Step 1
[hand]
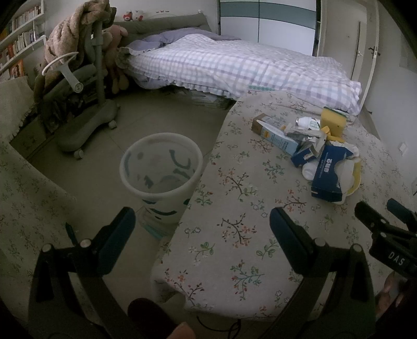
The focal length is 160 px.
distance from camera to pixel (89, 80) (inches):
30
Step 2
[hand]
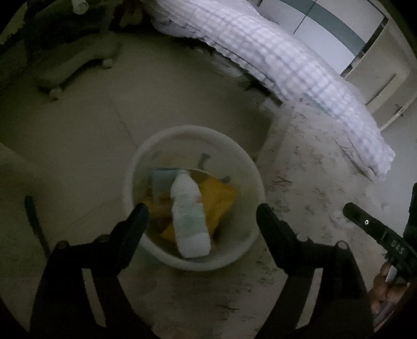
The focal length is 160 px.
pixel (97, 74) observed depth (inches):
23
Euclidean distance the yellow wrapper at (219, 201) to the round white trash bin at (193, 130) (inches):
4
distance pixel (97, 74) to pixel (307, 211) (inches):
37
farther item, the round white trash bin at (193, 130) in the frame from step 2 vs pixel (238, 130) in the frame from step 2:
pixel (238, 130) in the frame from step 2
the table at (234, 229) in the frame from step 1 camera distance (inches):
8
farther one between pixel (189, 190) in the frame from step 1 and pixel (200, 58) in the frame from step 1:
pixel (200, 58) in the frame from step 1
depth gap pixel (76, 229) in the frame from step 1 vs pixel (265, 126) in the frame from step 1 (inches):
6
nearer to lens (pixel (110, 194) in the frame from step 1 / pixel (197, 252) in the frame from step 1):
pixel (197, 252) in the frame from step 1
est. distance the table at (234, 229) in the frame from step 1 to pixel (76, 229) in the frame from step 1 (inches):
27
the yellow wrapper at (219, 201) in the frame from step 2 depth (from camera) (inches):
9
